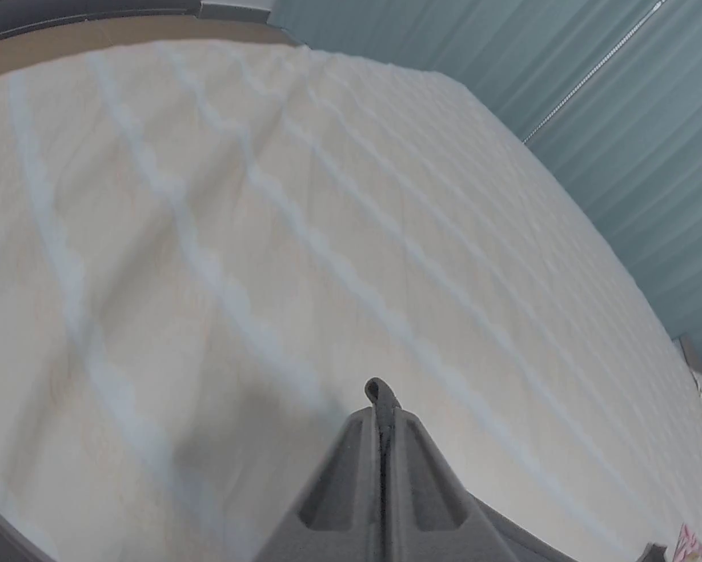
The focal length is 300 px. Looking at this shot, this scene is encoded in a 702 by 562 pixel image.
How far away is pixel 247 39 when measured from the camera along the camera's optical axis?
1.233 meters

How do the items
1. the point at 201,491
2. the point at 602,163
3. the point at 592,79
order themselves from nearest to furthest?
1. the point at 201,491
2. the point at 592,79
3. the point at 602,163

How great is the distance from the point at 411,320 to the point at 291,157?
0.166 meters

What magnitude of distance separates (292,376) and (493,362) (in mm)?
168

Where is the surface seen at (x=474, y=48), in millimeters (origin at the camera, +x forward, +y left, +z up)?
(968, -509, 987)

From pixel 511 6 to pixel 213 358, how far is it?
4.838 ft

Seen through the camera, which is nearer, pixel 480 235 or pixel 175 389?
pixel 175 389

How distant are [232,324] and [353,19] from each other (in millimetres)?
1704

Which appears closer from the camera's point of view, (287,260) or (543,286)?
(287,260)

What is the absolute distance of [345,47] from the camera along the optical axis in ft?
4.255

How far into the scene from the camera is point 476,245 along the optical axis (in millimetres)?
307

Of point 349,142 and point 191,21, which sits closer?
point 349,142

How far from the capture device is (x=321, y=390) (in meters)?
0.156

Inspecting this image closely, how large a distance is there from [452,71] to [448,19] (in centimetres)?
23.8

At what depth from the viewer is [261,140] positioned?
0.757 feet

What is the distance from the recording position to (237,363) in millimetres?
143

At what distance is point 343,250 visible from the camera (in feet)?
0.703

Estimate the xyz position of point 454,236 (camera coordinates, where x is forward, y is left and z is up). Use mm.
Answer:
(294, -107, 46)

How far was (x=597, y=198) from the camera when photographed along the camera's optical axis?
978mm

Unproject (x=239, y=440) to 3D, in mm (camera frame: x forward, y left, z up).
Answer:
(126, 53, -74)

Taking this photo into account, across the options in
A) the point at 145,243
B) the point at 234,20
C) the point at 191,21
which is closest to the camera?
the point at 145,243

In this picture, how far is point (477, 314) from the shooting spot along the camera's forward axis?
24.8cm

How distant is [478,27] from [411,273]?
52.61 inches
